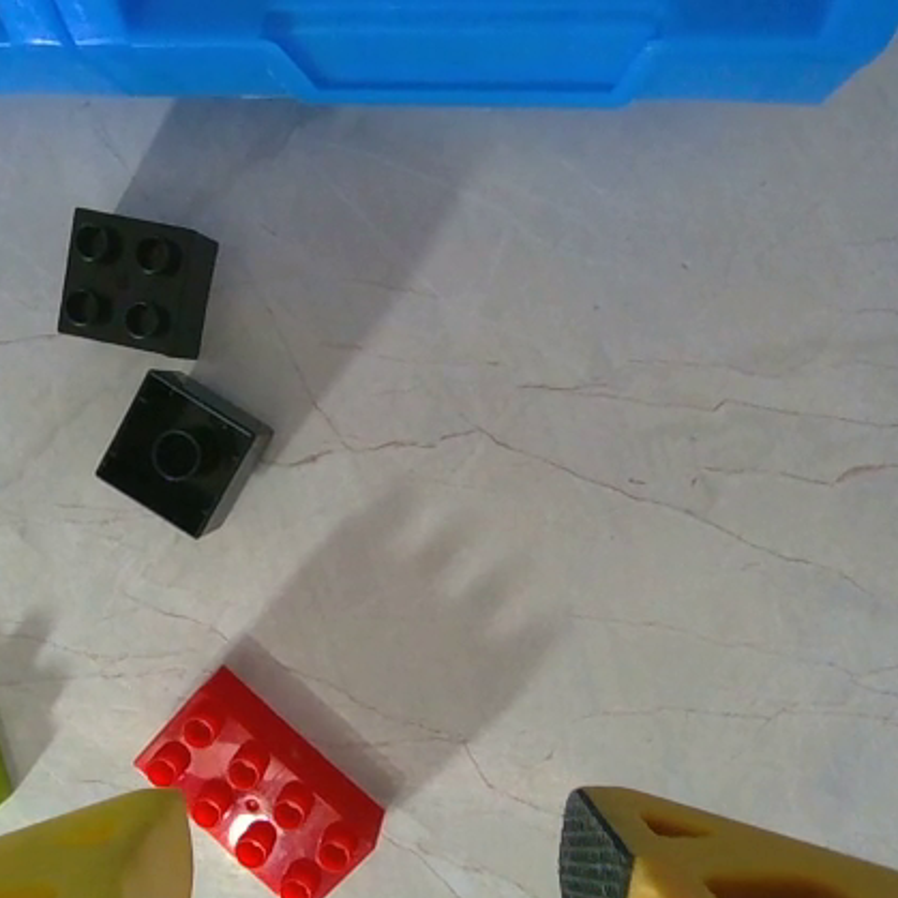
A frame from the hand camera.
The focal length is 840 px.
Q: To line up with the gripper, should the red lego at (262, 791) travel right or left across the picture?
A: Right
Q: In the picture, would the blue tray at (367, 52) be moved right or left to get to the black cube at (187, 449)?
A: Left
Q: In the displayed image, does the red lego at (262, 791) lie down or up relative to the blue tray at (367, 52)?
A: Down
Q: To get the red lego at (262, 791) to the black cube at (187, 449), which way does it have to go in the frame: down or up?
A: Up
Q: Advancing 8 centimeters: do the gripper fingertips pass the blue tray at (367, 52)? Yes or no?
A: No
